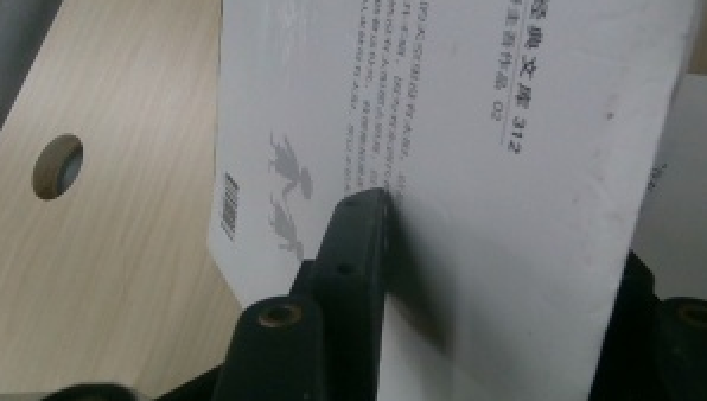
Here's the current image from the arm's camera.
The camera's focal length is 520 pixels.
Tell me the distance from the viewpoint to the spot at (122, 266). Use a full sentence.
The range from the camera to the spot at (122, 266) is 33.1 centimeters.
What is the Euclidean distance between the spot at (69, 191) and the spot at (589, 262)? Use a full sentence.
The actual distance between the spot at (69, 191) and the spot at (589, 262) is close to 38.0 centimeters.
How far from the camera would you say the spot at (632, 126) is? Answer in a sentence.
The distance between the camera and the spot at (632, 126) comes out to 6.4 centimeters.
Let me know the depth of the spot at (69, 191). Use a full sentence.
The spot at (69, 191) has a depth from the camera of 37.5 centimeters.
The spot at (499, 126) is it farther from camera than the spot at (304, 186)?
no
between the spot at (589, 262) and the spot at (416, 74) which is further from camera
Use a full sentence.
Given the spot at (589, 262) and the spot at (416, 74), the farther one from the lens is the spot at (416, 74).
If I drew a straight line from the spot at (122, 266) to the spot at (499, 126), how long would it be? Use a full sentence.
The distance of the spot at (122, 266) from the spot at (499, 126) is about 30.2 centimeters.
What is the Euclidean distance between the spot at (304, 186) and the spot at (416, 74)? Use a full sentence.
The distance from the spot at (304, 186) to the spot at (416, 74) is 7.9 centimeters.
